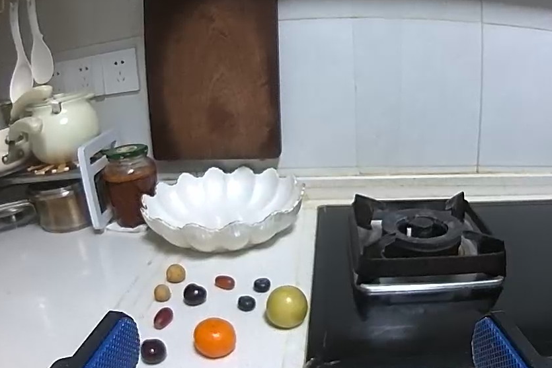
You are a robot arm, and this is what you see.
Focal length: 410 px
<question>For a two-finger grasp, how wide is the yellow-green fruit, in inches? Digits only.</question>
<answer>1.9</answer>
<question>Quick one: depth of the mandarin, in inches? Digits only.</question>
<answer>15.6</answer>
